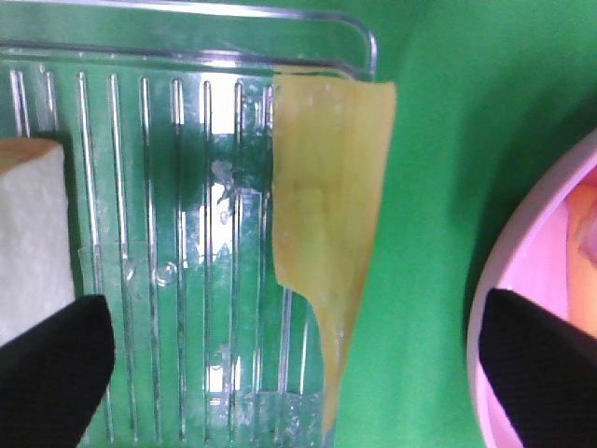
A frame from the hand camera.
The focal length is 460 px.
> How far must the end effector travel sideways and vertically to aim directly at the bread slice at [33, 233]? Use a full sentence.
Aiming the tool tip at the bread slice at [33, 233] without moving forward requires 8.7 cm to the left and 0.8 cm up.
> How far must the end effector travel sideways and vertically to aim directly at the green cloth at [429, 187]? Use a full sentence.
Aiming the tool tip at the green cloth at [429, 187] without moving forward requires 5.3 cm to the right and 1.5 cm up.
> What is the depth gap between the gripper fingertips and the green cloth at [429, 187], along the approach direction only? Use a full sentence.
The axial distance from the jaws to the green cloth at [429, 187] is 6.8 cm.
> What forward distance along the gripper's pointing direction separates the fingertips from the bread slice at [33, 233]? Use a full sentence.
Counting only the direction the gripper points, the bread slice at [33, 233] is ahead of the jaw tips by 4.0 cm.
